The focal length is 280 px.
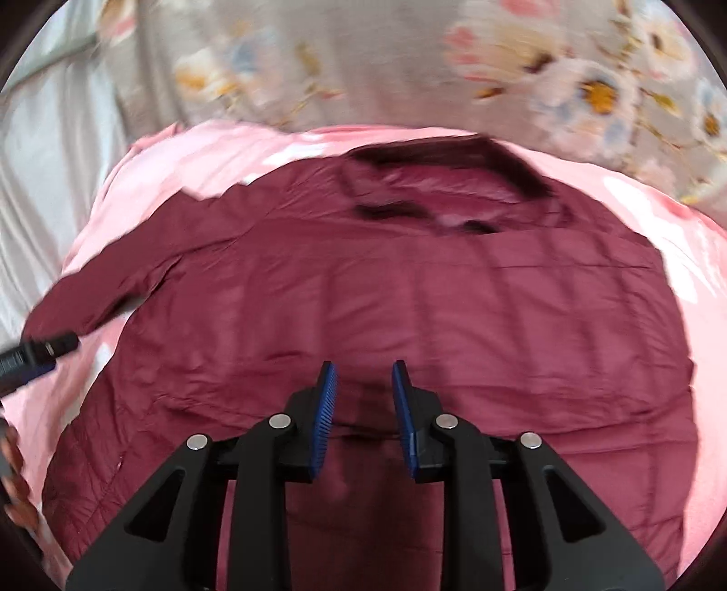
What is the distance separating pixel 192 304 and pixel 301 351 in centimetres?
11.4

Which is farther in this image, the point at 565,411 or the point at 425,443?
the point at 565,411

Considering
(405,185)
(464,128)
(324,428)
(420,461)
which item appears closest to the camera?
(420,461)

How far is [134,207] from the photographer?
31.3cm

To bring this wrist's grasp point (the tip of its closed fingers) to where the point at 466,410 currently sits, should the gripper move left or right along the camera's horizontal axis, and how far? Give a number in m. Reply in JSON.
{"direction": "right", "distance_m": 0.055}

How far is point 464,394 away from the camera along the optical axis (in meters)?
0.14

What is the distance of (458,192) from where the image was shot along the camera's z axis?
27.6 cm

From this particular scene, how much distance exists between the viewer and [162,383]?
15.5 cm

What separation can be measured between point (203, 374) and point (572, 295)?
26.9cm

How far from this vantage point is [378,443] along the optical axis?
0.415 feet

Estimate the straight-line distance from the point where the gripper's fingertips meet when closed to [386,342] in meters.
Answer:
0.04

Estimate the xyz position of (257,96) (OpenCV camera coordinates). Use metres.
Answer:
(-0.199, -0.374, 0.405)

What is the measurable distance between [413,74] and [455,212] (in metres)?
0.25

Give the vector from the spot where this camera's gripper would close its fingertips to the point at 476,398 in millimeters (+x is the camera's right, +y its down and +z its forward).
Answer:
(62, 21, 10)

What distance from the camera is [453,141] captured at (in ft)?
0.86

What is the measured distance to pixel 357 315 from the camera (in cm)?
18.1

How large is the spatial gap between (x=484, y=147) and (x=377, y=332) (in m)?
0.24

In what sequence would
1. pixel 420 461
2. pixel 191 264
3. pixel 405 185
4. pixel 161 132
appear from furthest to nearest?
pixel 161 132 > pixel 405 185 > pixel 191 264 > pixel 420 461

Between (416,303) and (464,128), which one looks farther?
(464,128)

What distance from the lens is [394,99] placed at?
0.36 m

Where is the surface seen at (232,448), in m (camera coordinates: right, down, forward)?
(-0.038, 0.046, 0.067)

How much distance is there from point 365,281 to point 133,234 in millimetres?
335

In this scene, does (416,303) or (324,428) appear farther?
(416,303)

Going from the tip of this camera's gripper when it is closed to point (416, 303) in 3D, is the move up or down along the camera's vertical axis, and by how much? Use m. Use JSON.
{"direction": "up", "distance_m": 0.030}

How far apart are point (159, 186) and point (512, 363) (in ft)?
1.58

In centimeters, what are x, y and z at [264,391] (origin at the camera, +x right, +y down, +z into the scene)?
(-5.7, 5.6, 14.9)

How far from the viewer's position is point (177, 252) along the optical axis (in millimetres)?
236
